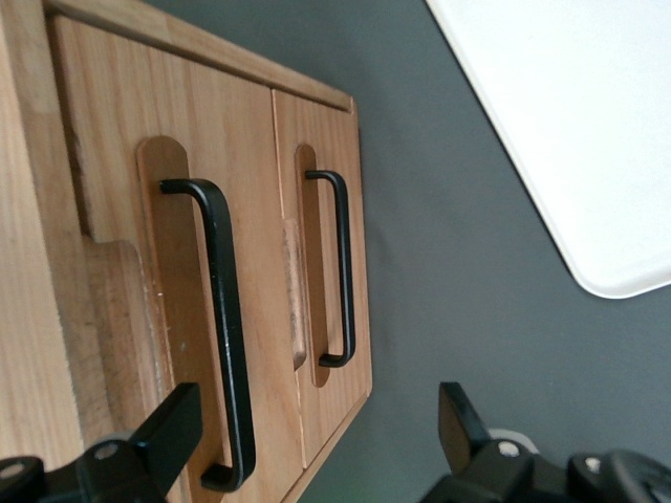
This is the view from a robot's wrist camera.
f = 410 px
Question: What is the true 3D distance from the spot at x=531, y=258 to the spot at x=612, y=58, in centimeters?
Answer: approx. 19 cm

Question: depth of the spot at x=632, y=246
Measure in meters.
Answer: approx. 0.36 m

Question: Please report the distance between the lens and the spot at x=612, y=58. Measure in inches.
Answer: approx. 13 in

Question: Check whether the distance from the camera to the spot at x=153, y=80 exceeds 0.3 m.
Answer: nope

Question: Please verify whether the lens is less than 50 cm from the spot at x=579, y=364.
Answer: yep

